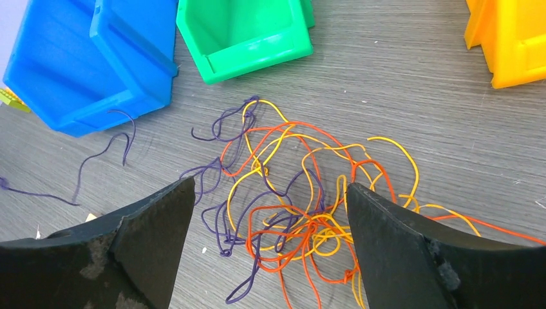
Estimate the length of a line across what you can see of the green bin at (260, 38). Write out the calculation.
Physical size ≈ 12.4 cm
Opposite edges: (185, 41), (310, 41)
Size in the image = 310 - 185 = 125 px
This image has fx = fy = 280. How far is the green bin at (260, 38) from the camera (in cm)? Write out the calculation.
Depth = focal length · physical size / size in the image = 280 · 12.4 / 125 = 27.8 cm
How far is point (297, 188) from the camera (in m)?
0.253
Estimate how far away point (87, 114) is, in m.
0.326
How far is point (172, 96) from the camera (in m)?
0.357
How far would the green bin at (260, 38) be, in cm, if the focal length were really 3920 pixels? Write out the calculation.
Depth = focal length · physical size / size in the image = 3920 · 12.4 / 125 = 388.9 cm
